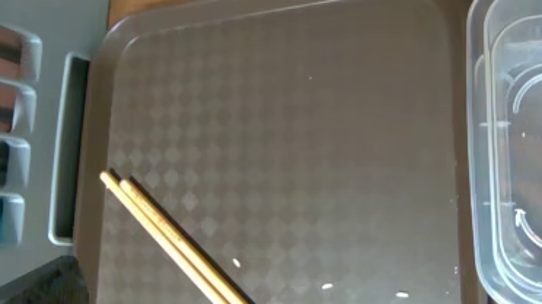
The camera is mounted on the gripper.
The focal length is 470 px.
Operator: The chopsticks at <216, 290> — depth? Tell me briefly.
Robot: 13.2 inches, roughly.
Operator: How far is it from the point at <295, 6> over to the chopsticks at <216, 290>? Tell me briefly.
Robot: 8.2 inches or so.
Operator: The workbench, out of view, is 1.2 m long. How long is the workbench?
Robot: 1.2 m
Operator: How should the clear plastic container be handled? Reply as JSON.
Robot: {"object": "clear plastic container", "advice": "grip the rim gently and avoid squeezing the thin walls"}
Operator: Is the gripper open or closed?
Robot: Can't tell from this view
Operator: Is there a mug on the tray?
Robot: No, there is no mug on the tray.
